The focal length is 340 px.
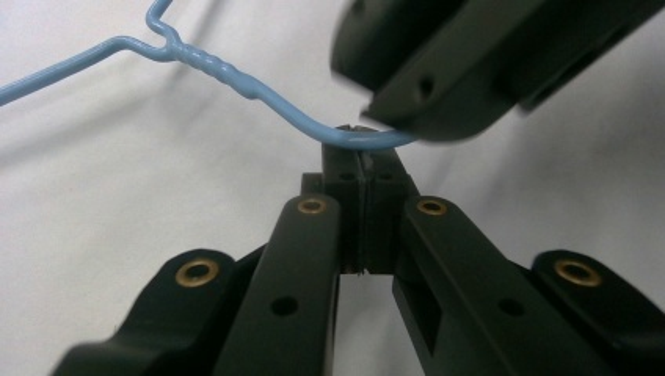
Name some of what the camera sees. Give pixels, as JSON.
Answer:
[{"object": "hook wire", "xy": [237, 80]}]

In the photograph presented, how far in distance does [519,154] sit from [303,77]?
9.0 cm

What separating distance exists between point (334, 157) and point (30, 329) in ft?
0.312

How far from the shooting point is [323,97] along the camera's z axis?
0.132 m

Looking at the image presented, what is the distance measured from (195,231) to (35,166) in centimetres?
5.8

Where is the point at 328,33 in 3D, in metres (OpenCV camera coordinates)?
(-0.002, -0.068, 0.148)

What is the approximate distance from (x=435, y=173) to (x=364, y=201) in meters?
0.066

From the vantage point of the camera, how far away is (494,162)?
0.128m

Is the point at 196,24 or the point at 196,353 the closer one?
the point at 196,353

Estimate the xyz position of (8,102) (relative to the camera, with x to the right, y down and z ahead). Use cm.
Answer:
(-11.3, -3.0, 11.8)

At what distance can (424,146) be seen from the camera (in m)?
0.127

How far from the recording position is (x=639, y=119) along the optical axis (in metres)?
0.144

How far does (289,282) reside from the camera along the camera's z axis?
0.039 metres

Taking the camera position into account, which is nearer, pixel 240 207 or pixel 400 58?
pixel 400 58

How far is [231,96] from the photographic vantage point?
5.10 inches

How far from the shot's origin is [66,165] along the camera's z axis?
112 mm

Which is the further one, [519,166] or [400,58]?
[519,166]

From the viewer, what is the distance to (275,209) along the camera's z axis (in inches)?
4.40
